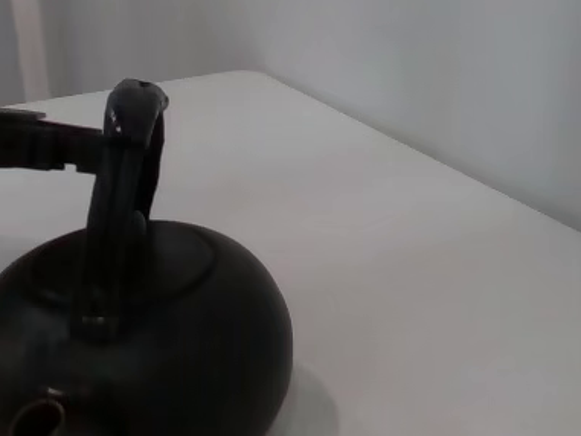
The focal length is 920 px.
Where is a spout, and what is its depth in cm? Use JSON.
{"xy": [43, 430], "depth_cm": 31.1}
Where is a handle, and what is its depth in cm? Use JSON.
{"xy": [127, 179], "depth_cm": 34.6}
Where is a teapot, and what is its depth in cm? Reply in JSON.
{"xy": [134, 336], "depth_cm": 32.8}
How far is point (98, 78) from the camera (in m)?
1.305
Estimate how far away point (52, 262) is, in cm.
35.9
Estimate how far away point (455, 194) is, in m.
0.623
